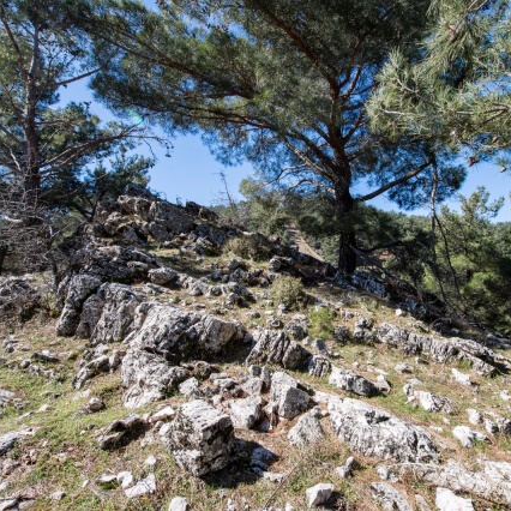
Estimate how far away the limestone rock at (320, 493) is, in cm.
211.1
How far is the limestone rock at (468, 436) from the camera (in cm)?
298.6
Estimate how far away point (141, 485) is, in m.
2.174
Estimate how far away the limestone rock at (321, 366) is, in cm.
405.1
